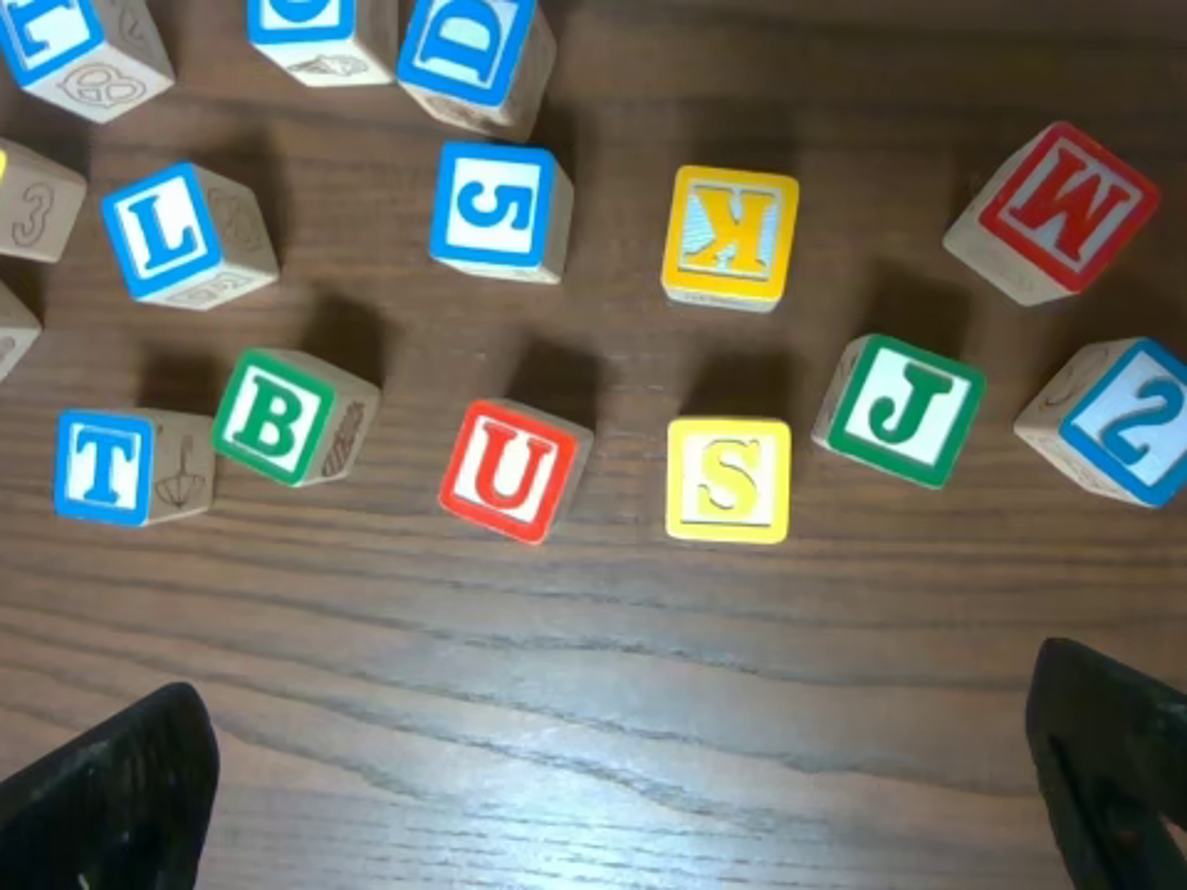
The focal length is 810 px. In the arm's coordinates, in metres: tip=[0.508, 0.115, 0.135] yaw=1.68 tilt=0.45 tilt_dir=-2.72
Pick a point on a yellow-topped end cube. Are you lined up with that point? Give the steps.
Yellow-topped end cube: pixel (728, 495)
Going straight down, the gripper lands at: (667, 562)
Error right in the picture ≈ 0.016 m
Error up in the picture ≈ 0.021 m
Picture right, in the arm's axes = (cos(yaw), sin(yaw)) = (cos(1.68), sin(1.68)) = (-0.109, 0.994)
Picture up, in the arm's axes = (-sin(yaw), cos(yaw)) = (-0.994, -0.109)
Move = error right · picture right + error up · picture up = 0.016 · (-0.109, 0.994) + 0.021 · (-0.994, -0.109) = (-0.023, 0.014) m
Target = tip + move = (0.508, 0.115) + (-0.023, 0.014) = (0.485, 0.129) m
Distance to move = √((-0.023)² + 0.014²) = 0.027 m
Lined up (within 0.02 m)? 0.027 ≥ 0.02, so no
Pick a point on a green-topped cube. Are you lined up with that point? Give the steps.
Green-topped cube: pixel (896, 416)
Going straight down, the gripper lands at: (667, 562)
Error right in the picture ≈ 0.056 m
Error up in the picture ≈ 0.041 m
Picture right, in the arm's axes = (cos(yaw), sin(yaw)) = (cos(1.68), sin(1.68)) = (-0.109, 0.994)
Picture up, in the arm's axes = (-sin(yaw), cos(yaw)) = (-0.994, -0.109)
Move = error right · picture right + error up · picture up = 0.056 · (-0.109, 0.994) + 0.041 · (-0.994, -0.109) = (-0.047, 0.051) m
Target = tip + move = (0.508, 0.115) + (-0.047, 0.051) = (0.461, 0.166) m
Distance to move = √((-0.047)² + 0.051²) = 0.069 m
Lined up (within 0.02 m)? 0.069 ≥ 0.02, so no
